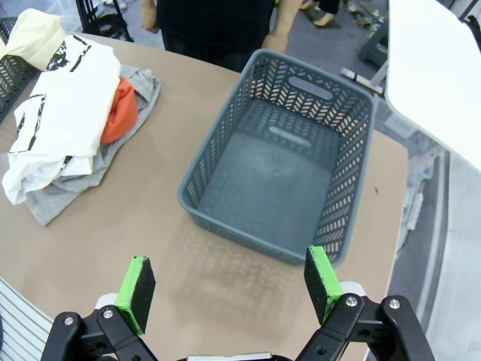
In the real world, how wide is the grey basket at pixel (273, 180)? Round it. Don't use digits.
Twenty-two centimetres
